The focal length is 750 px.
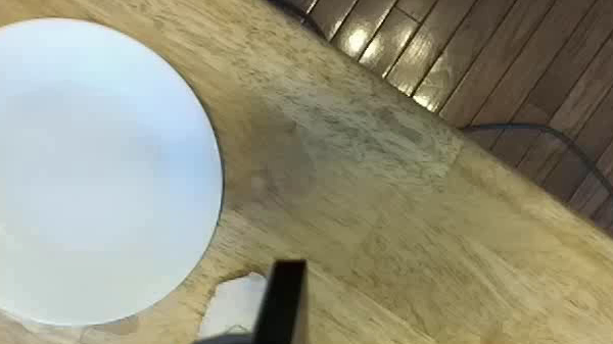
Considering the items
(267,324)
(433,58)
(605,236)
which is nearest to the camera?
(267,324)

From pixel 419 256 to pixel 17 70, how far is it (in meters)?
0.248

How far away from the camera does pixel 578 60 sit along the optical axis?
4.147ft

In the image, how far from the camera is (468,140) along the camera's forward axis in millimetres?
424

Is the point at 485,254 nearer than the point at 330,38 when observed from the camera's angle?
Yes

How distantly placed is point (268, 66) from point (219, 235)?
0.334 feet

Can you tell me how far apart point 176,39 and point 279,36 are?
2.26 inches

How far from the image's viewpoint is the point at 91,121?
1.419 ft

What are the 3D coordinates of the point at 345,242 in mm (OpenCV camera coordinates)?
(23, 41, 437)

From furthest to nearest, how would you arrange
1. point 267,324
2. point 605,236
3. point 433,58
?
point 433,58 → point 605,236 → point 267,324

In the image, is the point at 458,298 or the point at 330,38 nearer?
the point at 458,298

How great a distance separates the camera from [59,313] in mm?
449

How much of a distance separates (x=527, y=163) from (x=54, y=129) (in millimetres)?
1013

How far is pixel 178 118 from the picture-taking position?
1.402ft

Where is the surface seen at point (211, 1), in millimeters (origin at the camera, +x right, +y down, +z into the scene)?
(-51, -94, 423)

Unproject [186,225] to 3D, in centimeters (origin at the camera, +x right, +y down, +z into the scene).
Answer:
(-6.8, 3.1, 43.6)

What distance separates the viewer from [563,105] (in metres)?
1.277

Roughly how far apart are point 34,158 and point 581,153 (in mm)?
1061

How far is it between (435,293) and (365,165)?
0.285 feet

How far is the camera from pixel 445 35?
127.8cm

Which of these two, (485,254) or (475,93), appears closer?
(485,254)

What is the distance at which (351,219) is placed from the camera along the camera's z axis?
0.435 meters

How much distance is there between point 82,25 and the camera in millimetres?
421
